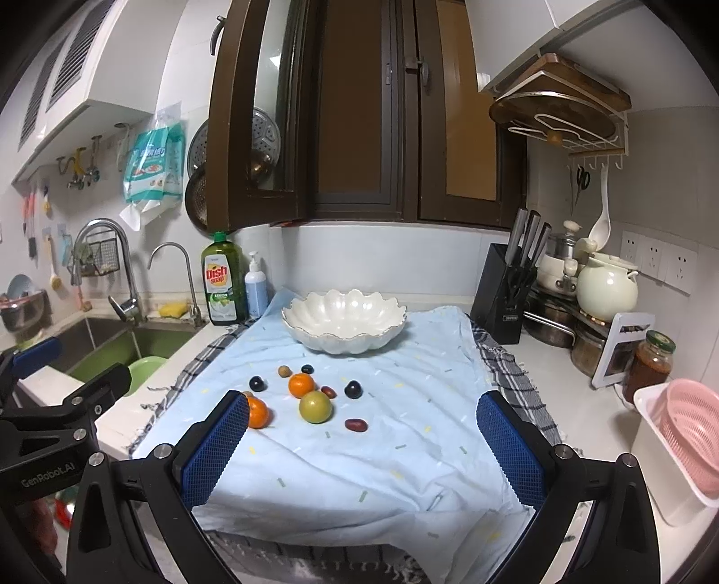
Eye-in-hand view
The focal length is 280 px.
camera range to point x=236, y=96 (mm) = 359
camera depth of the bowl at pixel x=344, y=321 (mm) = 717
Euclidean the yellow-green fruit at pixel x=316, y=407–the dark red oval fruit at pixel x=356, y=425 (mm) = 63
